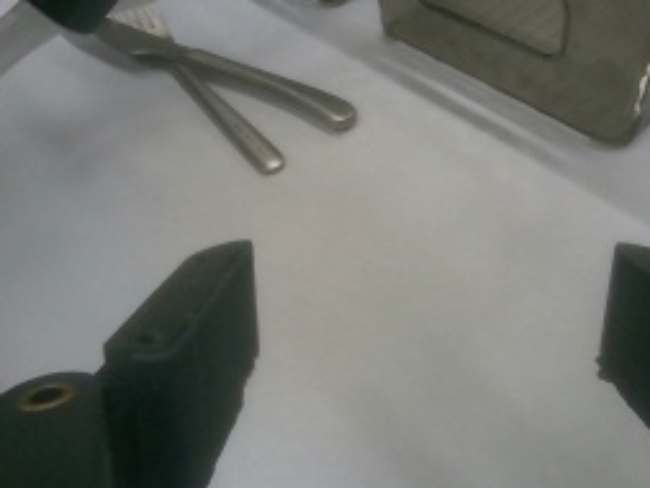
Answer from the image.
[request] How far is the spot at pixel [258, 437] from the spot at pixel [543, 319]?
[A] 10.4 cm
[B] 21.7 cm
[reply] [A]
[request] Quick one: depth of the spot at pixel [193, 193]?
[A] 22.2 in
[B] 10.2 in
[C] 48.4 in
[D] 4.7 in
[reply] [B]
